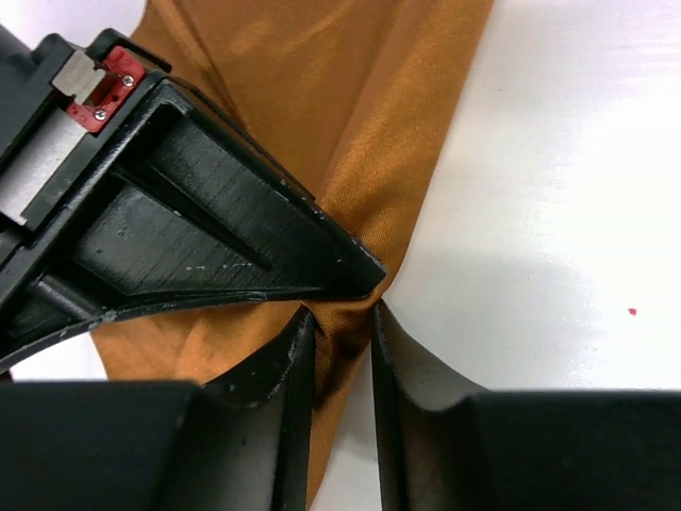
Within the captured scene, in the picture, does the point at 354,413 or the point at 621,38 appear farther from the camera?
the point at 354,413

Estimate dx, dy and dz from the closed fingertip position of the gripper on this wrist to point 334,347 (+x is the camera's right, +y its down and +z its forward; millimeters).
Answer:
(-3, 15, 6)

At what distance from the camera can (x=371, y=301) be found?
150mm

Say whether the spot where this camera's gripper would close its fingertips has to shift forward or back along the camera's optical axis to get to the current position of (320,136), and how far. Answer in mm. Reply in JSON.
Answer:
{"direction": "forward", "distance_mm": 21}

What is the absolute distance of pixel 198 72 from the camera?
0.647 ft

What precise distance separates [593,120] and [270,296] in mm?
110

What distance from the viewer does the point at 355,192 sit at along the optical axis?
146 mm

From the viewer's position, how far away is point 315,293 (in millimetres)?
127

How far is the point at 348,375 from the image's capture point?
6.15 inches

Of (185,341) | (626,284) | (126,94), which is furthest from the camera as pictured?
(185,341)

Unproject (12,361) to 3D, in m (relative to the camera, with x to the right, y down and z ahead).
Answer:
(-0.094, 0.029, 0.116)

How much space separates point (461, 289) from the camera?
0.14 m

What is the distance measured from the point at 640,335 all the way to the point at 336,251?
0.09 meters

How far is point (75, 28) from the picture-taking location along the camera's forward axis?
24.6 cm

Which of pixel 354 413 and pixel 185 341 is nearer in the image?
pixel 354 413

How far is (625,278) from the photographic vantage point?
120mm

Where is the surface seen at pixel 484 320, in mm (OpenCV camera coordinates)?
(46, 21, 137)

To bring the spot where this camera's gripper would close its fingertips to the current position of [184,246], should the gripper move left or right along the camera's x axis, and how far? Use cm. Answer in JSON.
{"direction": "left", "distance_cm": 4.3}

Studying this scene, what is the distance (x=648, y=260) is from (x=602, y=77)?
0.06 meters

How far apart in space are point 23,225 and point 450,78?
13.2 cm

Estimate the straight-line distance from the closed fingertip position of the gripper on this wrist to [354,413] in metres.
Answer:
0.04

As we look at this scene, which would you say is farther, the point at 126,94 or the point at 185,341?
the point at 185,341

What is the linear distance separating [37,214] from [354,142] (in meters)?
0.09

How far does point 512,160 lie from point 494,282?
0.132 ft

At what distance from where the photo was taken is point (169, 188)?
0.357ft

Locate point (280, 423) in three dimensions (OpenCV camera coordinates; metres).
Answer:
(-0.010, 0.025, 0.062)

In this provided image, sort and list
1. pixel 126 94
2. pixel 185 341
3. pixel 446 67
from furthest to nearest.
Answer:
pixel 185 341 > pixel 446 67 > pixel 126 94
